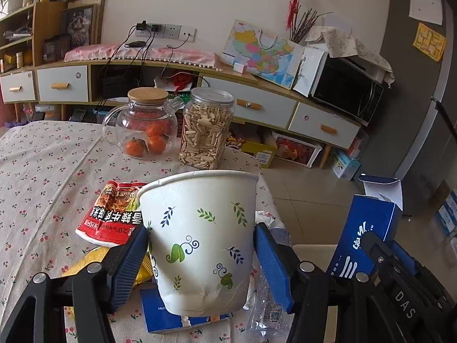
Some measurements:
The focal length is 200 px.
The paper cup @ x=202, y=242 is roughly 6.1 cm across.
